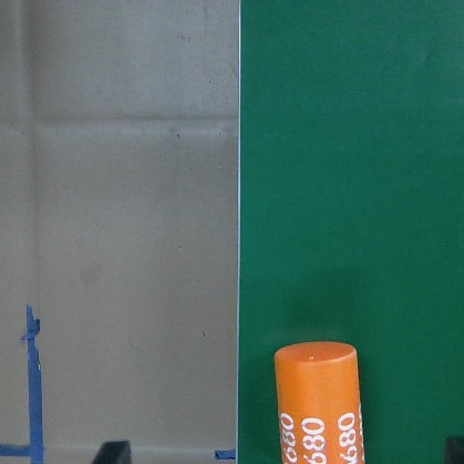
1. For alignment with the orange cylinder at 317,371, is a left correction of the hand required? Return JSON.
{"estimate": false}
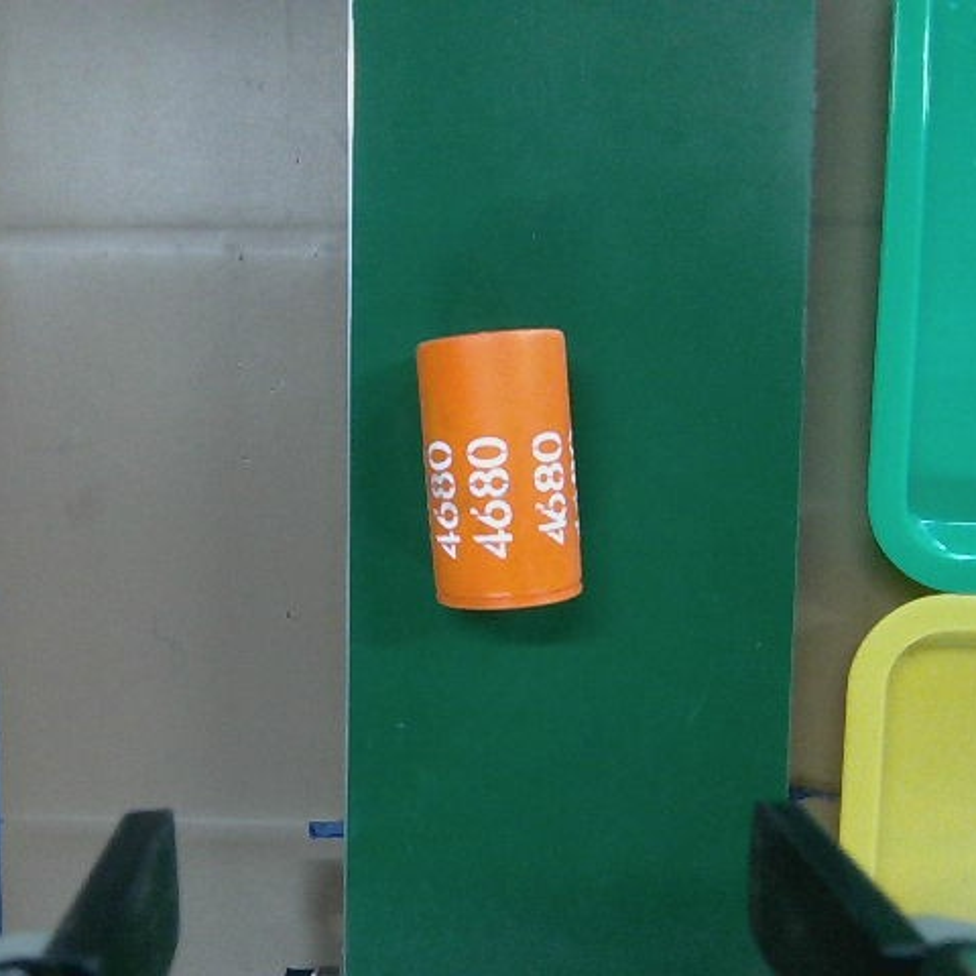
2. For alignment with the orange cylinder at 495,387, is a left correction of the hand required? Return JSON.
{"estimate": false}
